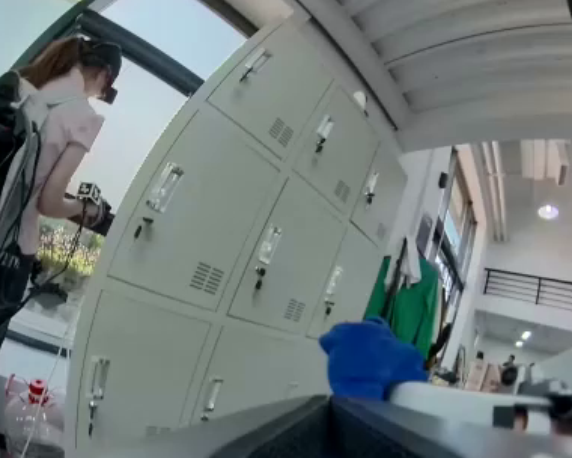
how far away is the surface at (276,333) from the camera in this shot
Roughly 0.643 m.
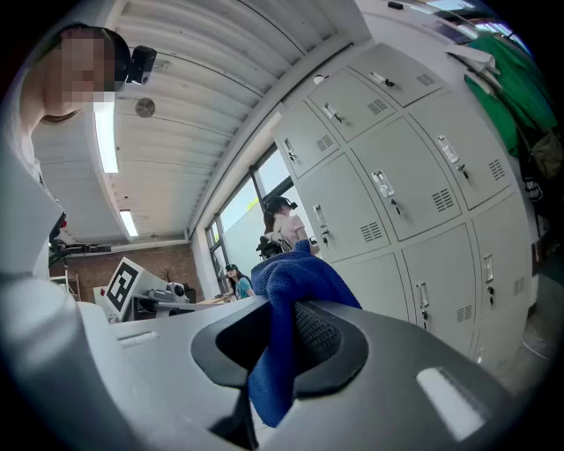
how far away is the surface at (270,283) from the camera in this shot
Roughly 0.098 m.
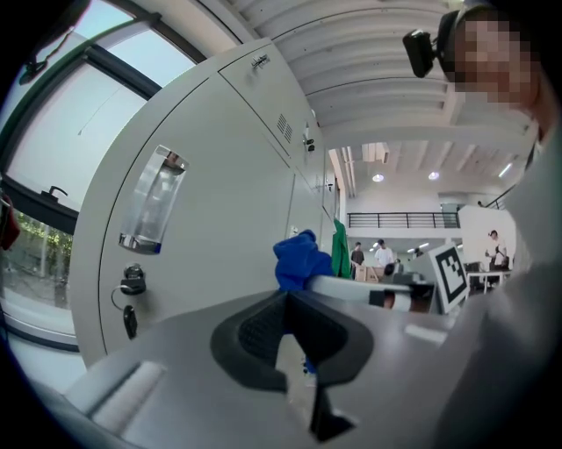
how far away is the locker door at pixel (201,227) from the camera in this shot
Roughly 0.148 m.
